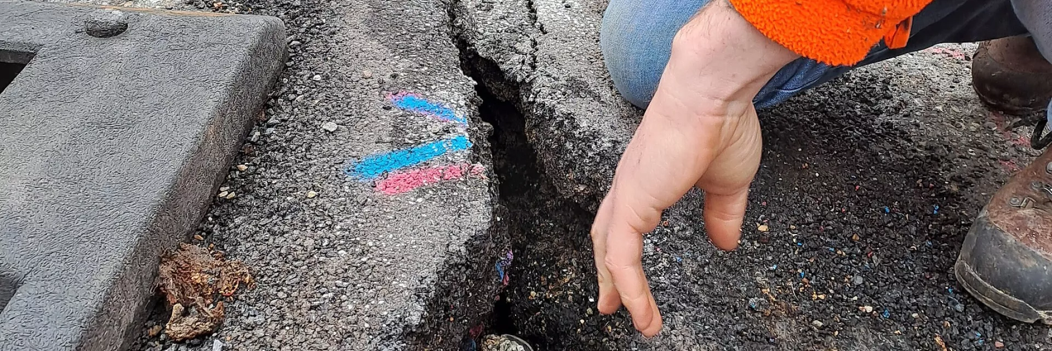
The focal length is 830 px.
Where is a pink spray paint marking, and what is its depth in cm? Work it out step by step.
Pixel: (425, 177)
Edge pixels: (377, 187), (482, 166)
Apparent size = √((482 - 377)² + (187 - 166)²) = 107 px
True size ≈ 8.0 cm
Distance = focal length × true size / apparent size = 830 × 8.0 / 107 = 62.1 cm
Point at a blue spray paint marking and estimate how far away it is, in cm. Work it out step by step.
Pixel: (404, 157)
Edge pixels: (344, 172), (469, 140)
Apparent size = √((469 - 344)² + (172 - 140)²) = 129 px
True size ≈ 9.8 cm
Distance = focal length × true size / apparent size = 830 × 9.8 / 129 = 63.1 cm
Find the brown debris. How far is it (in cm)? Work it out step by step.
Pixel: (198, 289)
Edge pixels: (177, 340), (213, 252)
Apparent size = √((213 - 177)² + (340 - 252)²) = 95 px
True size ≈ 6.3 cm
Distance = focal length × true size / apparent size = 830 × 6.3 / 95 = 55.0 cm
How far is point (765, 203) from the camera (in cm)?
67.6
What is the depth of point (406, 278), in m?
0.56
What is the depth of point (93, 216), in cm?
54.4
